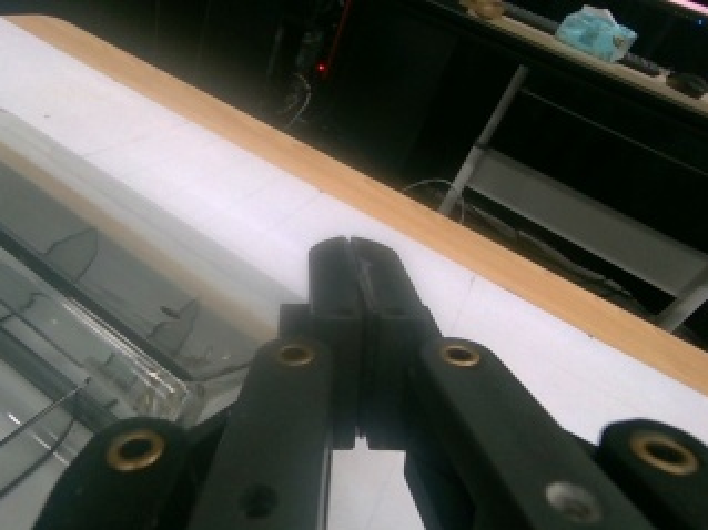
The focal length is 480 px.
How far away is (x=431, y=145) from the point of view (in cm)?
158.7

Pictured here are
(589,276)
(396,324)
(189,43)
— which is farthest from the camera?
(589,276)

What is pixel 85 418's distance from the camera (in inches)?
6.08

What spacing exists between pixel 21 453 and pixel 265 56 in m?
1.482

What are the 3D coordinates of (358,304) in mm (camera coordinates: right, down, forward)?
(1, 7, 85)

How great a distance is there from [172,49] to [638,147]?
1.294 metres

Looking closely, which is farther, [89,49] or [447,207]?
[447,207]

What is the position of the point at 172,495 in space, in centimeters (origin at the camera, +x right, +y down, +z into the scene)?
(-1.9, 2.4, 4.9)

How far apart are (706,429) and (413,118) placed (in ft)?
4.615

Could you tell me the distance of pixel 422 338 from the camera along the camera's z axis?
0.081 meters

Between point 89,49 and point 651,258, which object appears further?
point 651,258

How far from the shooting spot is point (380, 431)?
0.274 ft

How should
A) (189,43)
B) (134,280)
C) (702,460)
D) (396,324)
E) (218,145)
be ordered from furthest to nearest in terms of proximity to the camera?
(189,43)
(218,145)
(134,280)
(396,324)
(702,460)

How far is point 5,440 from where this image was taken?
13.0cm

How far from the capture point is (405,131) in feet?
5.289

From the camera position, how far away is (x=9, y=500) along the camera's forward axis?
13.3cm

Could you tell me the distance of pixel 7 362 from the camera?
163mm

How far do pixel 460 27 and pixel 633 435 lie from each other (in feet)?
3.307

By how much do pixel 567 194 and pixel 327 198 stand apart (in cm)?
135.4

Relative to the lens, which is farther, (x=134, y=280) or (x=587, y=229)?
(x=587, y=229)

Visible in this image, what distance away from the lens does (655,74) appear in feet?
3.713

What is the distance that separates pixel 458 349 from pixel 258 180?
27.7cm

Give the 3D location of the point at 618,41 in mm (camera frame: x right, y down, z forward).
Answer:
(550, -470, 1059)
